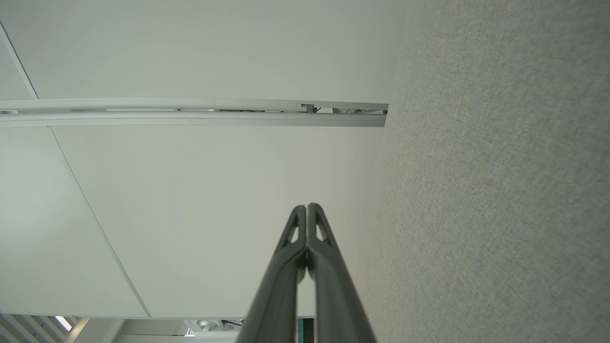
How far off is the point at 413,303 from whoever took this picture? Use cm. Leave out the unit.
26.4
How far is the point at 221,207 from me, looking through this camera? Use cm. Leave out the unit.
67.8
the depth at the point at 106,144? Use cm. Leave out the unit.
58.6
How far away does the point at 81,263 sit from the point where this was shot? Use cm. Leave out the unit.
75.9
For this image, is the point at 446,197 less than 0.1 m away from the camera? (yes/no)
No
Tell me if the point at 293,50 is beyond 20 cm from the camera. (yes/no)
Yes
